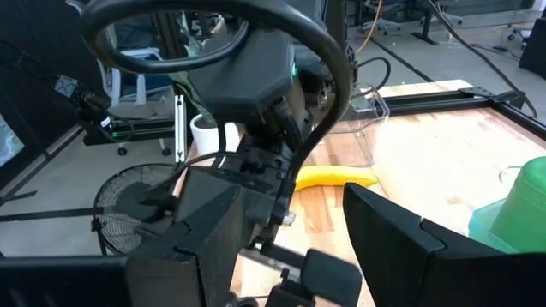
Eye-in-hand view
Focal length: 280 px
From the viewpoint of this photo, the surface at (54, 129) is 2299 mm away.
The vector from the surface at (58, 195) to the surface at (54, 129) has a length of 828 mm.
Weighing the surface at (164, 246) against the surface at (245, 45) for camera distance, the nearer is the surface at (164, 246).
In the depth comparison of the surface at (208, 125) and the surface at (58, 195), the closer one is the surface at (208, 125).
